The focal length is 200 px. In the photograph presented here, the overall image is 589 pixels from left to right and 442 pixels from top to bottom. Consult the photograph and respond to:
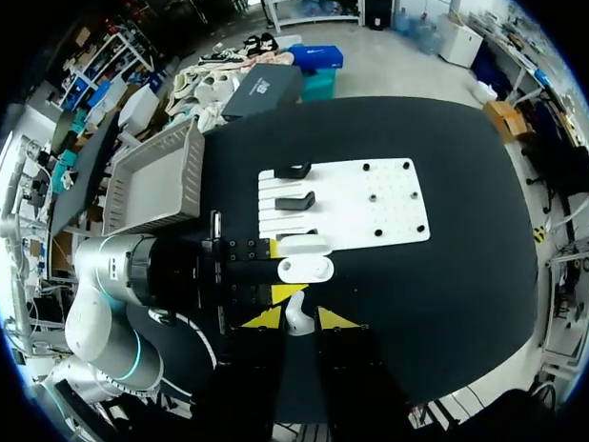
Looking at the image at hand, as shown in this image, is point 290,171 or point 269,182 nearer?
point 290,171

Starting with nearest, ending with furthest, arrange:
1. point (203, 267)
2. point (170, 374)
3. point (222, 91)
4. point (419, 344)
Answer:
1. point (203, 267)
2. point (419, 344)
3. point (170, 374)
4. point (222, 91)

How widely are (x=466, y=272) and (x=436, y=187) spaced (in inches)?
7.04

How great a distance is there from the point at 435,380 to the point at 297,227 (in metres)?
0.422

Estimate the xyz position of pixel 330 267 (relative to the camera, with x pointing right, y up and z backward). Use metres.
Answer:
(0.032, -0.041, -0.174)

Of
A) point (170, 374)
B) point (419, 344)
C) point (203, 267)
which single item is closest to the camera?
point (203, 267)

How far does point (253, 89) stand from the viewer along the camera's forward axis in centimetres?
63.8

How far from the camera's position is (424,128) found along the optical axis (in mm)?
351

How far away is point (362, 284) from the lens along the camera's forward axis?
307mm

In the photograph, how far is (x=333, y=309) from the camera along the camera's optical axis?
30.6cm

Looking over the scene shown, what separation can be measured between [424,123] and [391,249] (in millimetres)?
312

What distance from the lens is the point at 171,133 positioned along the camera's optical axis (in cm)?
40.5

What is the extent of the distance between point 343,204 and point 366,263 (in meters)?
0.107

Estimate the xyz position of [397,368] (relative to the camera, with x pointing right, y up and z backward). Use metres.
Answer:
(0.186, -0.264, -0.255)

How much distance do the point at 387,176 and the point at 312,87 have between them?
1001mm

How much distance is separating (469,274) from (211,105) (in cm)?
108.2

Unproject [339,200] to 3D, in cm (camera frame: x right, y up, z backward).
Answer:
(7.7, 3.6, -33.8)

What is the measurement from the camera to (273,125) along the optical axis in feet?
1.369

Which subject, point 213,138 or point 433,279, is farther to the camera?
point 213,138

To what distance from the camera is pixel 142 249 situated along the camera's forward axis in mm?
132

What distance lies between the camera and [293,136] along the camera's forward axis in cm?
39.9

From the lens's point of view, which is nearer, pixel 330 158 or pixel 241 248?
pixel 241 248

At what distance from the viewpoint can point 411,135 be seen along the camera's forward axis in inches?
13.87
